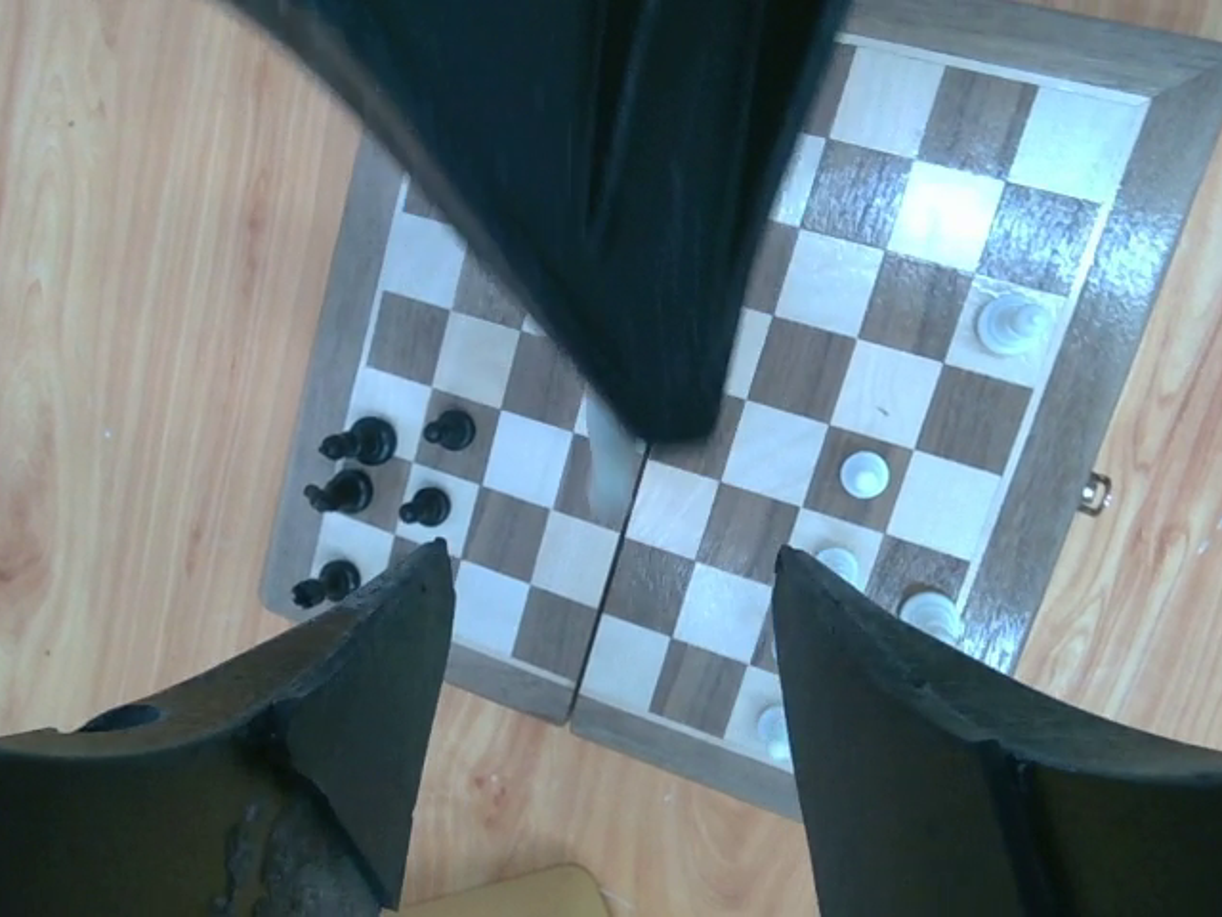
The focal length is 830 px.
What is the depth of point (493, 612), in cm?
32.4
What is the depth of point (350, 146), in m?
0.345
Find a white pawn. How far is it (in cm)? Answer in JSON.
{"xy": [1012, 323], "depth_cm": 25.7}
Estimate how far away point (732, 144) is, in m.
0.109
